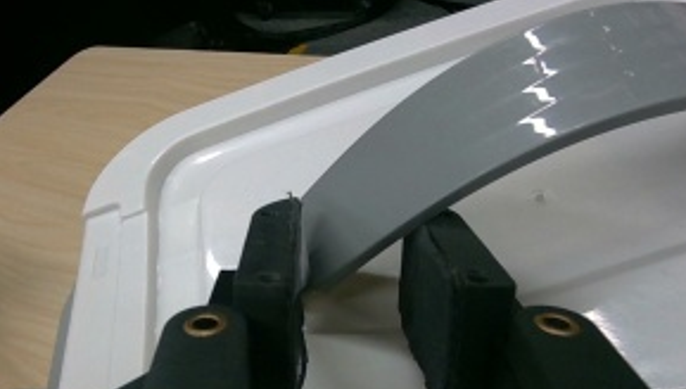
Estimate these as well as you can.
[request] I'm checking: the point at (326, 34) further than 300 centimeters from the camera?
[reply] Nope.
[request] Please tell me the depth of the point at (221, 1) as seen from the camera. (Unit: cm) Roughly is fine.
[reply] 163 centimeters.
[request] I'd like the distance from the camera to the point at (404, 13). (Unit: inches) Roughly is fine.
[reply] 68 inches.
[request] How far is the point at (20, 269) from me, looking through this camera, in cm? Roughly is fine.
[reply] 34 centimeters.
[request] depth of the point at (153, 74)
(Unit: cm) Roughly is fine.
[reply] 50 centimeters.
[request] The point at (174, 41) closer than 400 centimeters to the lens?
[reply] Yep.
